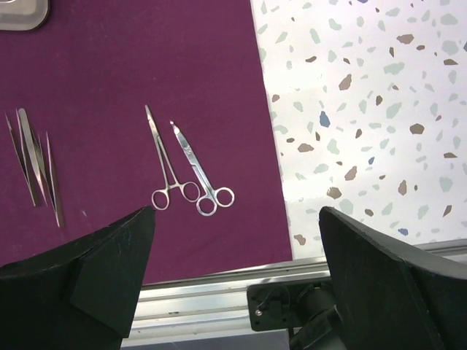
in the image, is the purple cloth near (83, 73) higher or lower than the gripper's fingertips The purple cloth near (83, 73) is higher in the image.
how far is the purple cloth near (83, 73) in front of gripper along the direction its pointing That'd be 25.8 centimetres.
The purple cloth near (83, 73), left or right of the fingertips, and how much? Just about 20.0 centimetres left.
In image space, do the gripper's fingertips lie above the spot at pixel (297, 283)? Yes.
